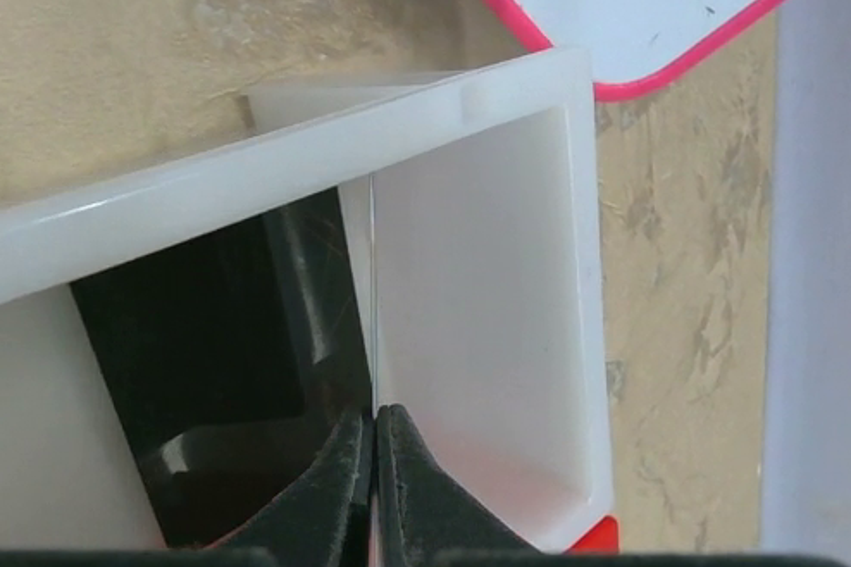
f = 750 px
**gripper stays still: does the white plastic bin located at [155, 209] need to go right to line up with it?
a. No
b. Yes**
b.

**For a robot that picked up the white plastic bin located at [155, 209], which way would it carry it to reach the thin plastic credit card located at [374, 292], left or right in the frame?
a. left
b. right**
b.

**From where the camera sits, is the thin plastic credit card located at [374, 292] closer or farther than the white plastic bin located at [155, 209]?
a. farther
b. closer**
a.

